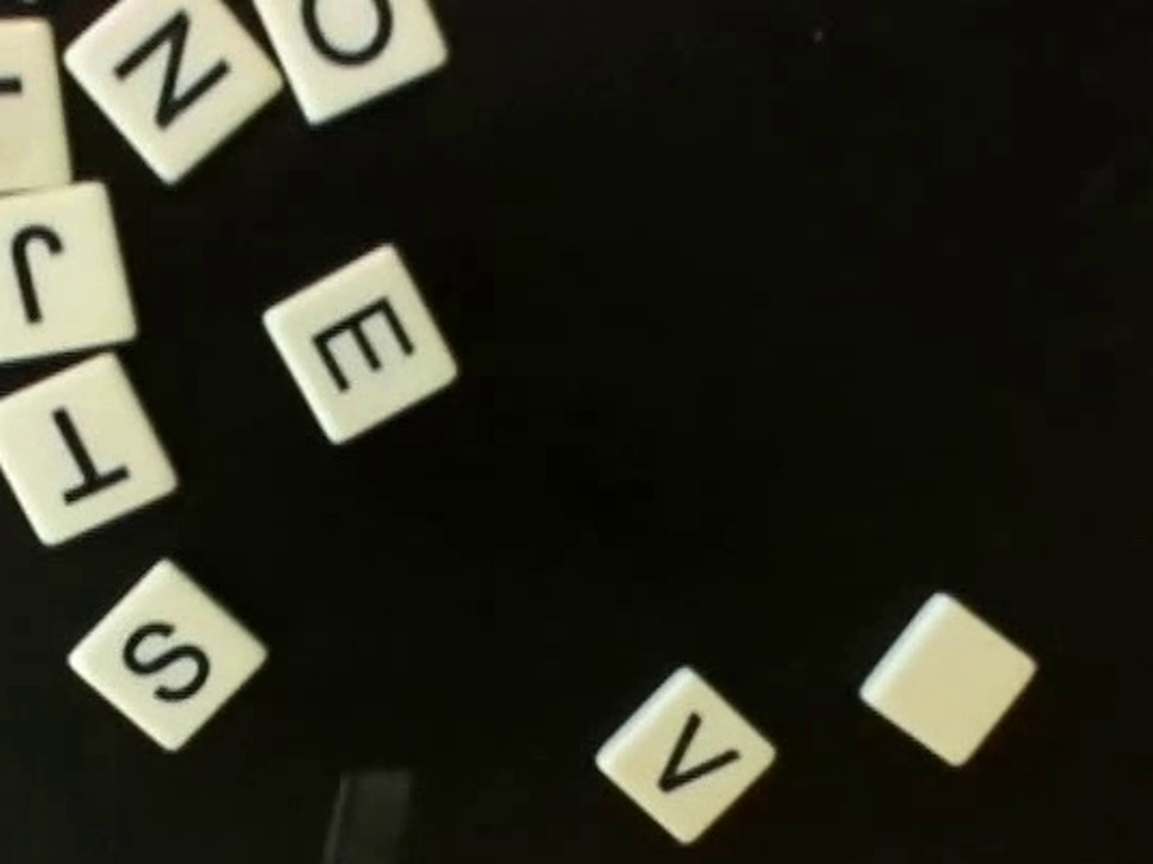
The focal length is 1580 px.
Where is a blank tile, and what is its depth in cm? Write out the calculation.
Pixel: (947, 678)
Endpoints: (906, 736), (991, 625)
Size in pixels = sqrt((991 - 906)**2 + (736 - 625)**2) = 140 px
True size ~ 2.0 cm
Distance from the camera = focal length * true size / size in pixels = 1580 * 2.0 / 140 = 22.6 cm
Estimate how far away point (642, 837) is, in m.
0.227
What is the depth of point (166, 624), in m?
0.208
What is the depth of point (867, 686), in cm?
22.6
